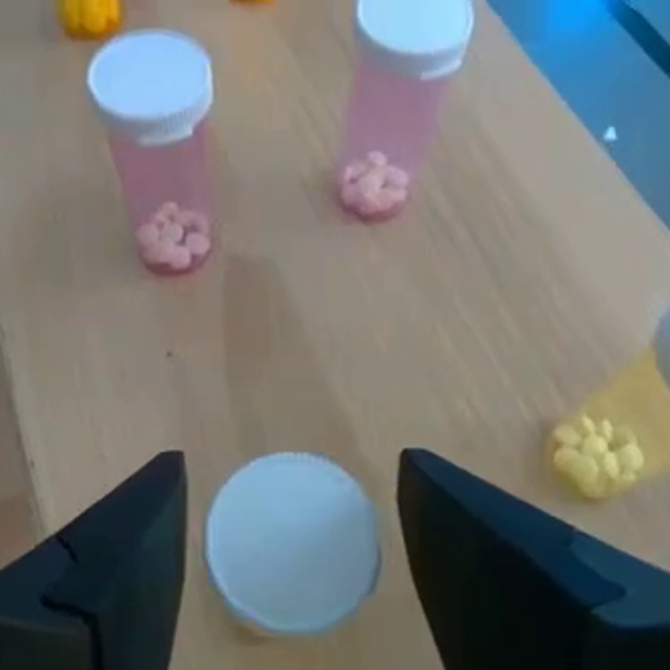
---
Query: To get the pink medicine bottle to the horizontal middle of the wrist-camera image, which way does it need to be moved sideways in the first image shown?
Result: right
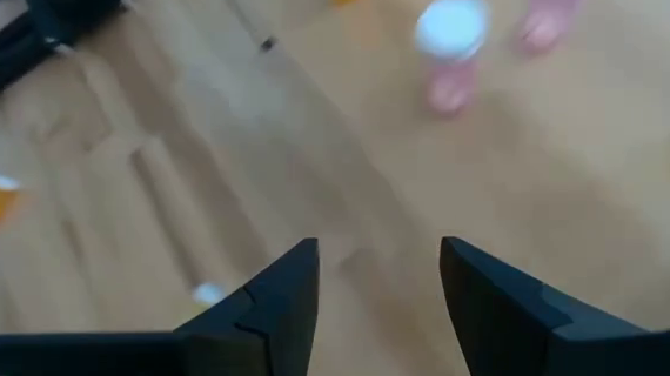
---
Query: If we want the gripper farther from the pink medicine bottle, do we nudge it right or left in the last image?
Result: left
